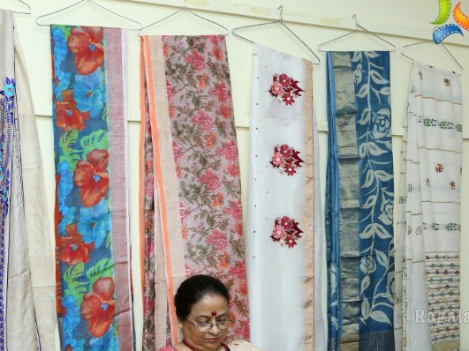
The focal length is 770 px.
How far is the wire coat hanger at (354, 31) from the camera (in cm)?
379.9
